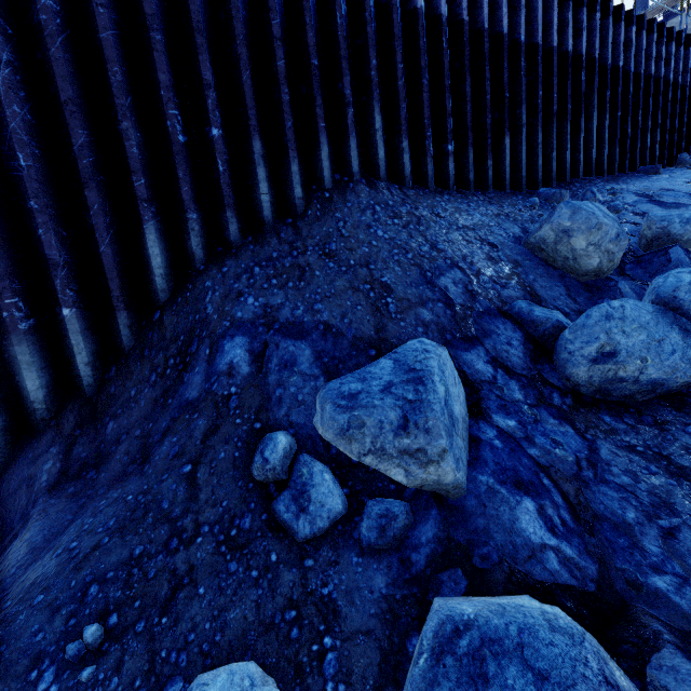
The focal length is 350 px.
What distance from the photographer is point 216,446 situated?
3.03 m

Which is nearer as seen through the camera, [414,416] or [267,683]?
[267,683]

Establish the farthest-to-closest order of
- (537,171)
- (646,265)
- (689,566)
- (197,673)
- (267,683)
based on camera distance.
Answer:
(537,171), (646,265), (689,566), (197,673), (267,683)

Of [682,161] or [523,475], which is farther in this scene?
[682,161]

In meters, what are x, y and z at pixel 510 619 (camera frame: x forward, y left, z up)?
(1.11, -0.53, -0.88)

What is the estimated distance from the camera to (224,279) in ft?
14.3

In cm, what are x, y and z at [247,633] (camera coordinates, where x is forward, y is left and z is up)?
(202, 57, -169)

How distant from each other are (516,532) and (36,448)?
15.9ft

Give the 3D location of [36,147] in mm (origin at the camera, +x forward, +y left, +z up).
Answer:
(3695, 3308, 2119)

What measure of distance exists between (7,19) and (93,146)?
1.25 metres

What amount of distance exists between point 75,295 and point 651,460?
5934 mm

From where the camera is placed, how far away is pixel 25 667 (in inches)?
80.7

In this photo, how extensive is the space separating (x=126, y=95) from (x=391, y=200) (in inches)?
140

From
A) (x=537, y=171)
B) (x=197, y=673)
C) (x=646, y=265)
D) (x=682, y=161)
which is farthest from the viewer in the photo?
(x=682, y=161)

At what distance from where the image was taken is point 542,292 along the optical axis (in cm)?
443

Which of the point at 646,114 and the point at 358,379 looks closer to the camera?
the point at 358,379

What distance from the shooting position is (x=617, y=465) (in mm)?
2766

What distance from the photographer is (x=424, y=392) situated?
2.28 meters

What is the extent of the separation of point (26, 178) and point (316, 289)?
3.26 meters

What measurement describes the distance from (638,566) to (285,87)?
6.12 meters

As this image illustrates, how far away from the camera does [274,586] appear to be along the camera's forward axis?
86.7 inches

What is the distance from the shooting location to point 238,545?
2.44 metres

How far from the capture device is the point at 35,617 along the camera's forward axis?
227cm
